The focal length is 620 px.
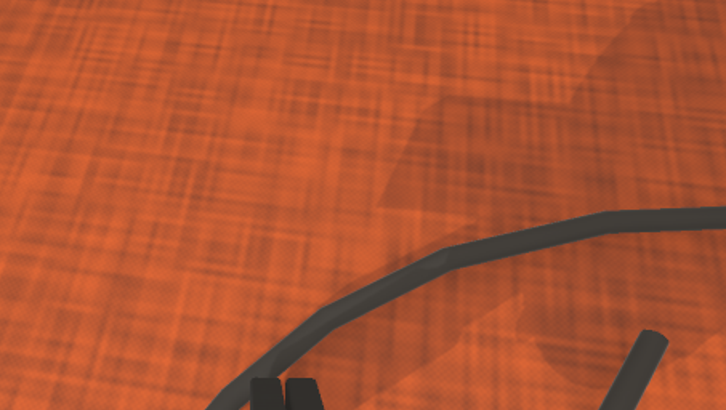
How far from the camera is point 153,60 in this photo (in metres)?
0.174

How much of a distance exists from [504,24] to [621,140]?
4.7 cm

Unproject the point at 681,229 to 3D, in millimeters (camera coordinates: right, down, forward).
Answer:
(73, 6, 163)

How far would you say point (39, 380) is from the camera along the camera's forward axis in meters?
0.126

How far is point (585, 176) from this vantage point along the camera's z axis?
17.1 cm

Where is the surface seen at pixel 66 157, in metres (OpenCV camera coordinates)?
(-0.079, -0.013, 0.155)

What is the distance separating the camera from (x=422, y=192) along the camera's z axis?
0.163 meters

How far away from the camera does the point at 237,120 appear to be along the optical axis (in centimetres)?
16.7

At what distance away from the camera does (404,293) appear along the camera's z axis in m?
0.146

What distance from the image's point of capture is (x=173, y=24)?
18.2 centimetres

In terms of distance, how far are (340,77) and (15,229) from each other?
0.097 meters

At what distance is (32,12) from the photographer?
7.01 inches

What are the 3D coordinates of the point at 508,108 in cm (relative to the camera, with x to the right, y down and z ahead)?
(3.8, -2.6, 17.9)

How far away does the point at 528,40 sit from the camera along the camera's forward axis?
0.631ft
